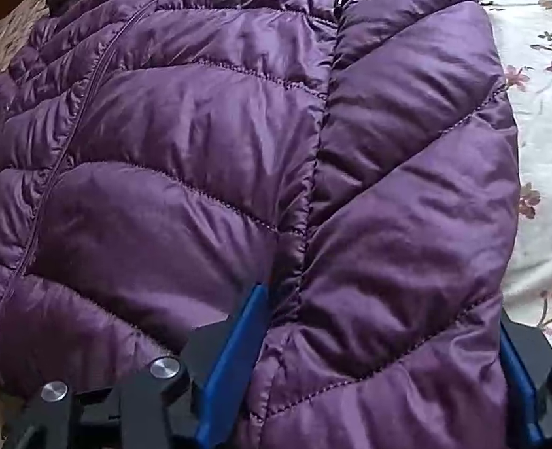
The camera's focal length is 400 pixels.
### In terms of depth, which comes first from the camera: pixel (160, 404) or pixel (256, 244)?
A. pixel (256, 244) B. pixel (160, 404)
B. pixel (160, 404)

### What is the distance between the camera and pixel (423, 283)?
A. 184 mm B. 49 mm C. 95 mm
C. 95 mm

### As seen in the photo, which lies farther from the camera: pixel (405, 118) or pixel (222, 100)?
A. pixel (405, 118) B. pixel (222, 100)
B. pixel (222, 100)

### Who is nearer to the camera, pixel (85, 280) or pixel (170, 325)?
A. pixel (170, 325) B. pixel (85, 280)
A. pixel (170, 325)

